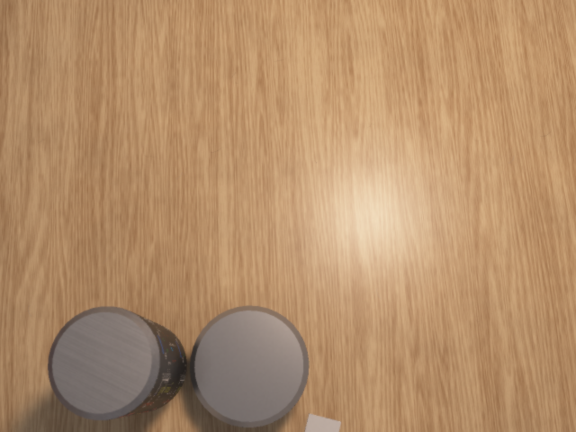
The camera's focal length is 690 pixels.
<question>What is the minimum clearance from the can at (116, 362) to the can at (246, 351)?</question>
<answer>About 0.6 centimeters.</answer>
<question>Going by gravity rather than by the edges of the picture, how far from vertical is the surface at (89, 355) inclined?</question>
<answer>About 90°.</answer>
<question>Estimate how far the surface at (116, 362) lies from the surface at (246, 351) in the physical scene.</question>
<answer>About 11.2 centimeters.</answer>
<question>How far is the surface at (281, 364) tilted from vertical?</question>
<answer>About 90°.</answer>
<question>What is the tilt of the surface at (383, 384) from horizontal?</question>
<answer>About 0°.</answer>
